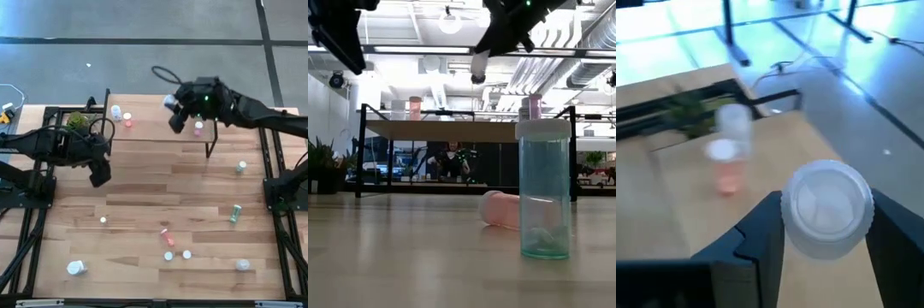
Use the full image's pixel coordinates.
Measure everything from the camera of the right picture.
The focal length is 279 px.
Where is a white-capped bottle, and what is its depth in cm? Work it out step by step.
Location: (826, 209)
Edge pixels: (816, 161), (840, 257)
Size in the image = √((840 - 816)² + (257 - 161)²) = 99 px
True size ≈ 3.3 cm
Distance = focal length × true size / size in the image = 279 × 3.3 / 99 = 9.3 cm
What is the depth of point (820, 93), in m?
2.177
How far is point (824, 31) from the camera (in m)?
2.947
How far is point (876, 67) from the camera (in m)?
2.538
